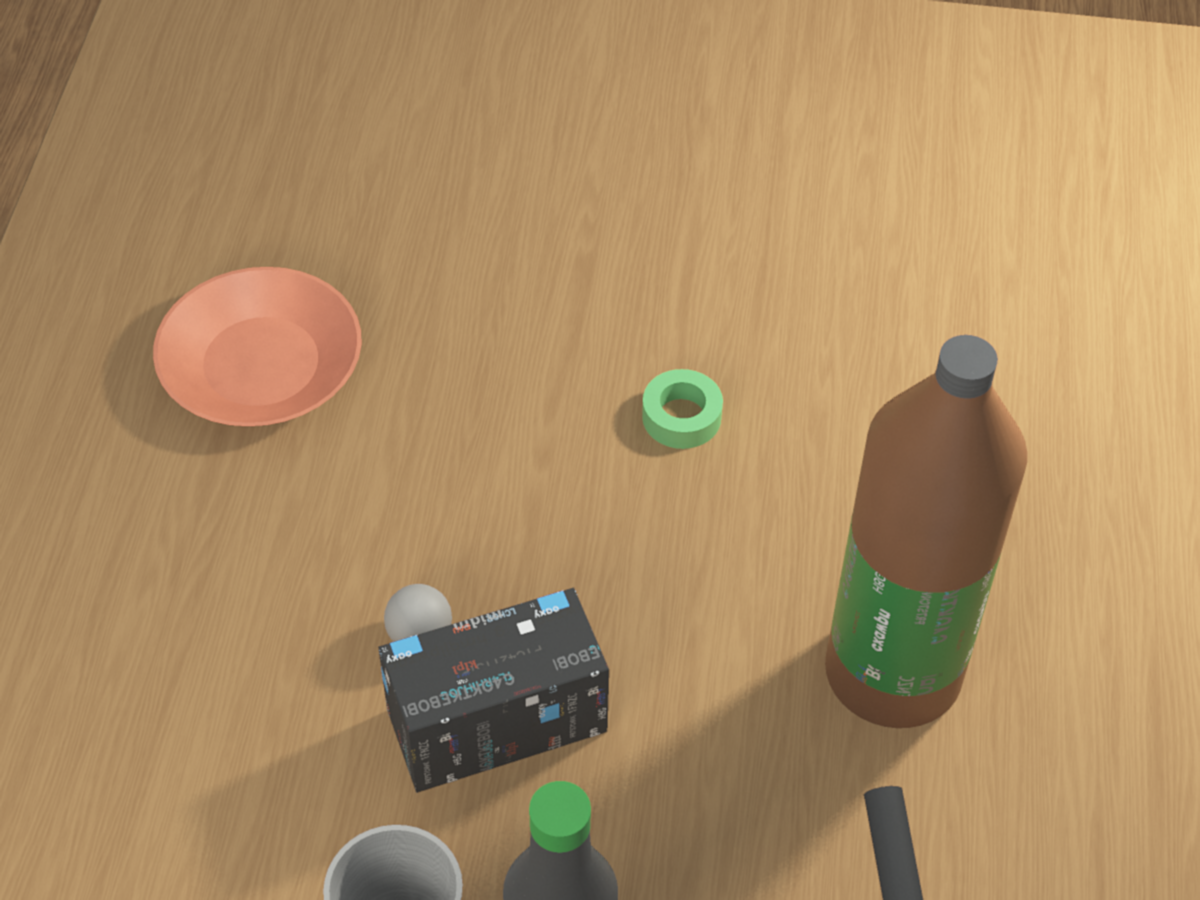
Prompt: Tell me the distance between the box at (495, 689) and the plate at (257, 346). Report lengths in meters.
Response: approx. 0.38 m

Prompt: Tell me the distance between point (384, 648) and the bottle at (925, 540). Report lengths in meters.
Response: approx. 0.33 m

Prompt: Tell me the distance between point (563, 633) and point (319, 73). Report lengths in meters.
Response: approx. 0.60 m

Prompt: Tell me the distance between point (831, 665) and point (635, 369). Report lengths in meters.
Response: approx. 0.28 m

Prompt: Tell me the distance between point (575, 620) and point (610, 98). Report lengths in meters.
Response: approx. 0.54 m

